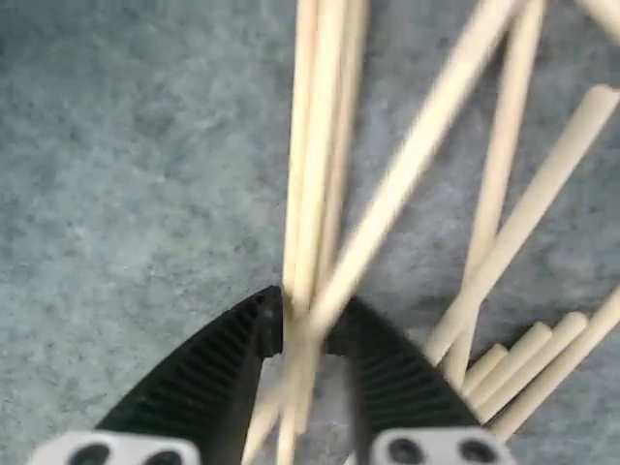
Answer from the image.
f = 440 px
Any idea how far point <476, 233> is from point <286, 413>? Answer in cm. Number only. 8.3
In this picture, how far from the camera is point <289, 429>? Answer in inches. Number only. 5.8
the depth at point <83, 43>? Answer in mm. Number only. 100
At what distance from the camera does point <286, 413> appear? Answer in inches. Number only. 5.7
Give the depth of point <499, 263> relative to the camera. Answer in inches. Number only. 4.7
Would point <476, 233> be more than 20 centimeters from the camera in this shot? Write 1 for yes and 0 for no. 0
